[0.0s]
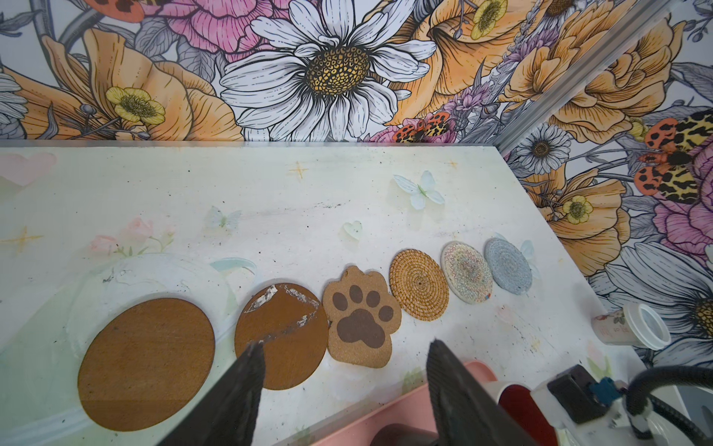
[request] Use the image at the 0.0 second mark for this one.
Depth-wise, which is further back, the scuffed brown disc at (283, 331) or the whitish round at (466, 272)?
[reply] whitish round
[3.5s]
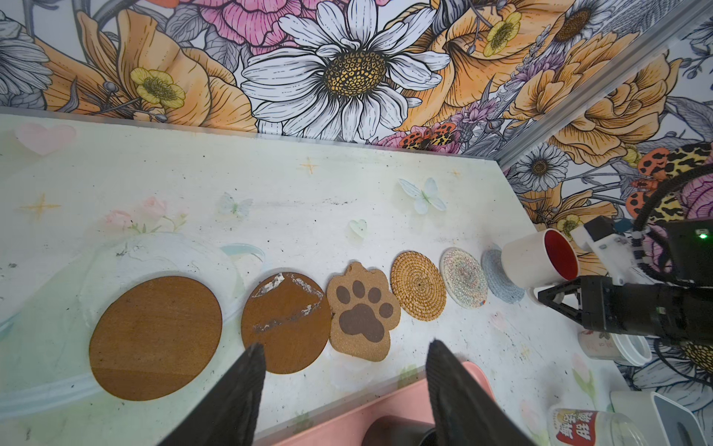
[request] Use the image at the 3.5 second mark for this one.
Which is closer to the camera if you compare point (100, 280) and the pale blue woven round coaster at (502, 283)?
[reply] point (100, 280)
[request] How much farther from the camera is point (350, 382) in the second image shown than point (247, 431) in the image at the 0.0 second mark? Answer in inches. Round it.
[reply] 9
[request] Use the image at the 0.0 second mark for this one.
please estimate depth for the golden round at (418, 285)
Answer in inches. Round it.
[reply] 16
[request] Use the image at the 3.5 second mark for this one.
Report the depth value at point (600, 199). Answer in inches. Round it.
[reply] 23
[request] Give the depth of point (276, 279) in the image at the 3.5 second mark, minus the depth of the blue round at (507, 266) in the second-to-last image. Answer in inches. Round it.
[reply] -6
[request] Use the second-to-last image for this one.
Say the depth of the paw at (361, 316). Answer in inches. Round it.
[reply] 13
